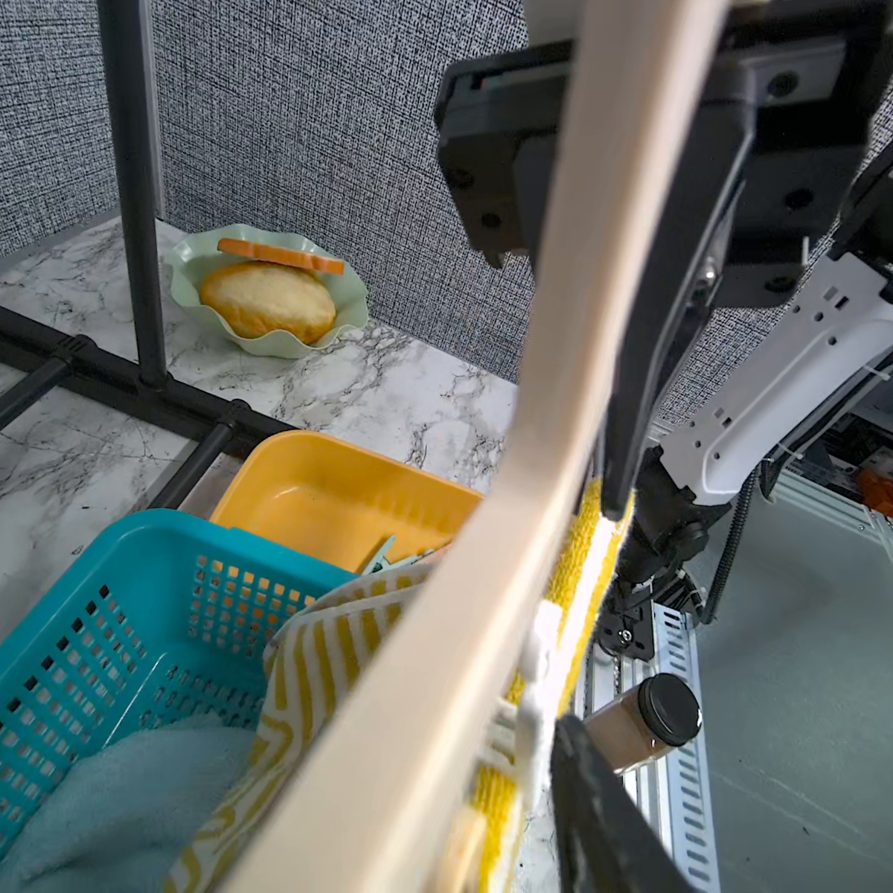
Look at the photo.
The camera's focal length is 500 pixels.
Operator: Need the left-right offset of the orange tray located at (316, 494) wrt the fingertips. [centimeters]
Robot: Left 12.1 cm
Operator: Would moving the gripper 10 cm in its pointing direction leave it still before the orange tray located at (316, 494)? Write 1 for yes and 0 for no.
Robot: 1
